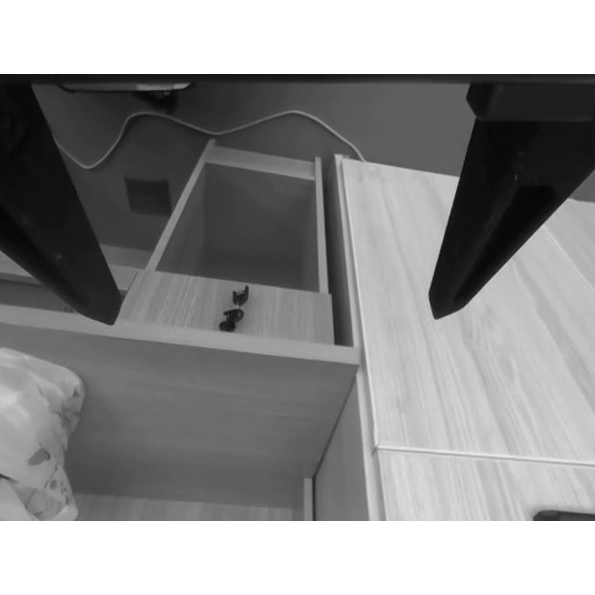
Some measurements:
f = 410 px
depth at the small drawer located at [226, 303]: 57.2 centimeters.
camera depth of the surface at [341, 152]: 102.4 centimeters.
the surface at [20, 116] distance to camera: 8.5 centimeters.
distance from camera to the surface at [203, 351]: 50.7 centimeters.
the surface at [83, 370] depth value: 54.0 centimeters.
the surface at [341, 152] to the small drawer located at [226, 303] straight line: 62.7 centimeters.
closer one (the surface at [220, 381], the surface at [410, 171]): The surface at [220, 381].
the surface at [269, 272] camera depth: 111.5 centimeters.
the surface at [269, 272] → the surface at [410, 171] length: 44.9 centimeters.
